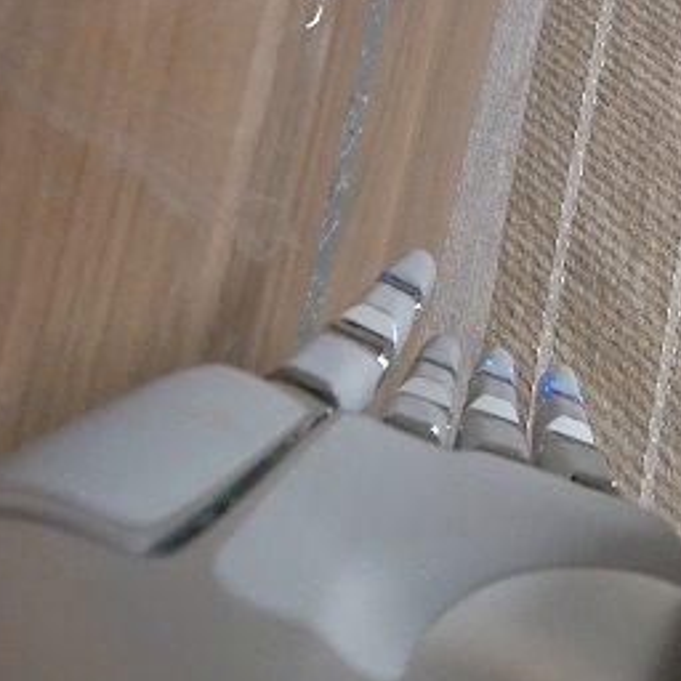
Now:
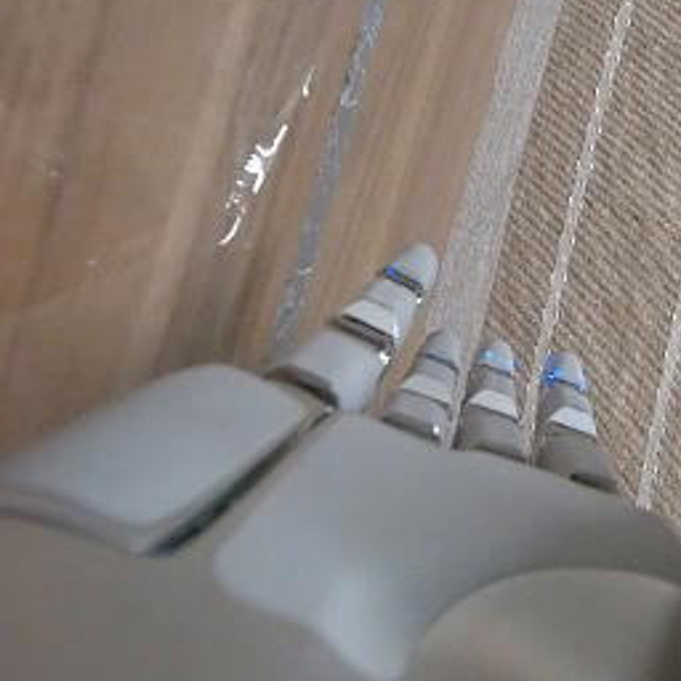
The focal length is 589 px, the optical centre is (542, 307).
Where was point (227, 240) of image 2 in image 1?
[309, 32]
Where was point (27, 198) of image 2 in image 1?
out of view
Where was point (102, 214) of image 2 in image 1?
out of view
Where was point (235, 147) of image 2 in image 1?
out of view
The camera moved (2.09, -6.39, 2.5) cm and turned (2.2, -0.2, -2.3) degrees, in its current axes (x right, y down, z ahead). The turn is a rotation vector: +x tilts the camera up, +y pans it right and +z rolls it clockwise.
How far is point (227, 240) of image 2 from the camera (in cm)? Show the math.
In image 1: (309, 32)
Lens distortion: small, but non-square pixels can throw off triangulation
Depth by eye ≈ 18.1 cm
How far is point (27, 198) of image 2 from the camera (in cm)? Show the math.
In image 1: out of view, so can't triangulate
Depth by eye ≈ 11.1 cm
